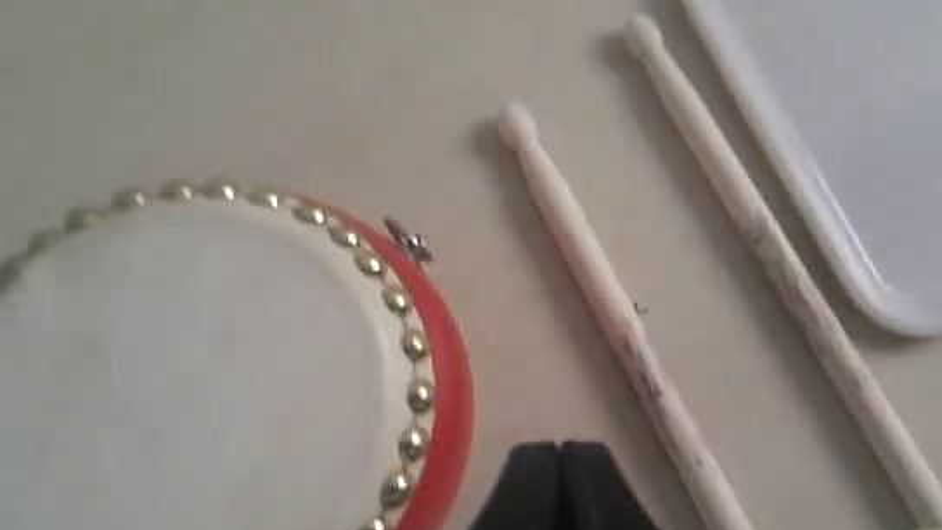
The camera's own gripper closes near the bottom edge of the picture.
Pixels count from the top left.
Query: Identify whether the drum is left or right of the gripper in the image. Use a full sentence.
Result: To line up with the drum, the gripper must shift left.
